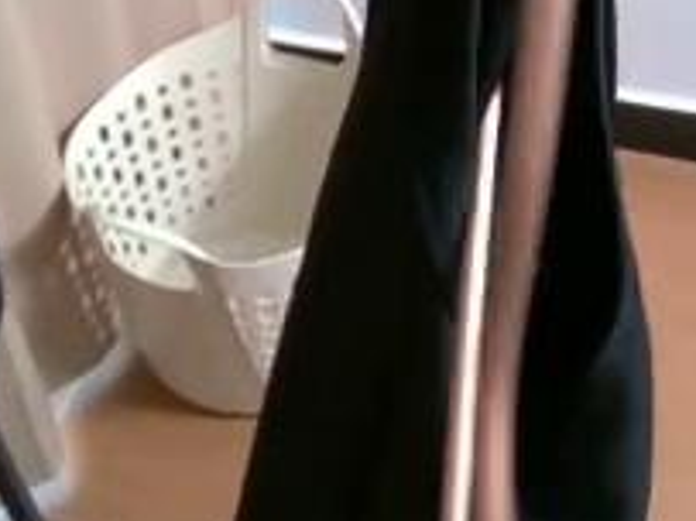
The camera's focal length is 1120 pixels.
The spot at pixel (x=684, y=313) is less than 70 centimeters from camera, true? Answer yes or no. No.
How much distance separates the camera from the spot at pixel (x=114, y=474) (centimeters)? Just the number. 143.1
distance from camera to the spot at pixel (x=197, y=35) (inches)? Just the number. 55.6
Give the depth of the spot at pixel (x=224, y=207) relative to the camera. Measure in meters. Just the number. 1.598
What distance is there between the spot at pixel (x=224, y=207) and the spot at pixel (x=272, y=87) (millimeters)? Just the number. 204
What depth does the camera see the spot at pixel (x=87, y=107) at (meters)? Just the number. 1.254
